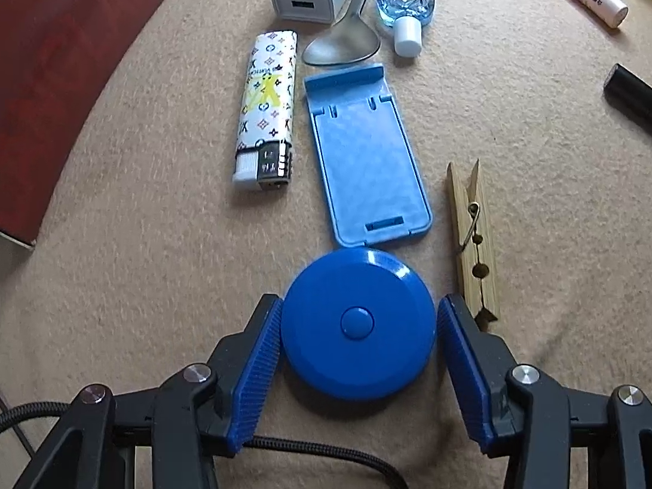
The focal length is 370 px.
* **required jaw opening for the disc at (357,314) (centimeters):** 4.7
